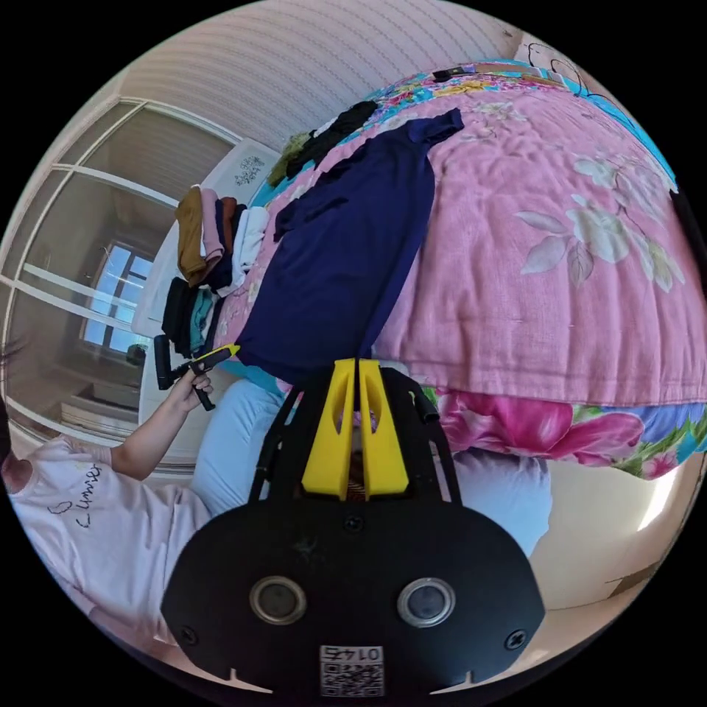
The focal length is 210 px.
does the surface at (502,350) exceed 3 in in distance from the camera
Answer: Yes.
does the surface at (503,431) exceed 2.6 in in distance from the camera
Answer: Yes.
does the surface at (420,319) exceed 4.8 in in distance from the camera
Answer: Yes.
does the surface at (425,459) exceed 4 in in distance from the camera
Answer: No.
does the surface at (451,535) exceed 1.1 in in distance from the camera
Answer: Yes.
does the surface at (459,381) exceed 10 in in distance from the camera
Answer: No.
